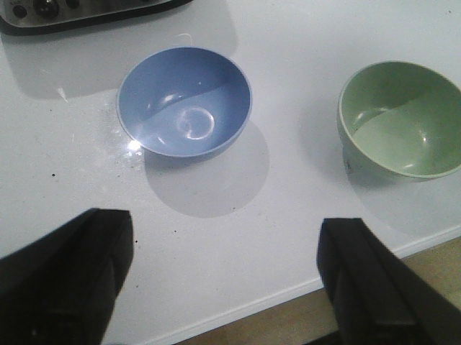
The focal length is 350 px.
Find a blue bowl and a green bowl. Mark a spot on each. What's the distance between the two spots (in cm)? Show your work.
Blue bowl: pixel (184, 100), depth ≈ 41.3 cm
Green bowl: pixel (399, 111), depth ≈ 40.1 cm
Difference in the image plane ≈ 24.5 cm
Depth difference = 41.3 - 40.1 = 1.2 cm
Straight-line distance = √(difference in the image plane² + depth difference²) = √(24.5² + 1.2²) = 24.5 cm
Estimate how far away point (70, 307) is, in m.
0.072
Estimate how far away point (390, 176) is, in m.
0.325
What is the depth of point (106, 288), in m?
0.086
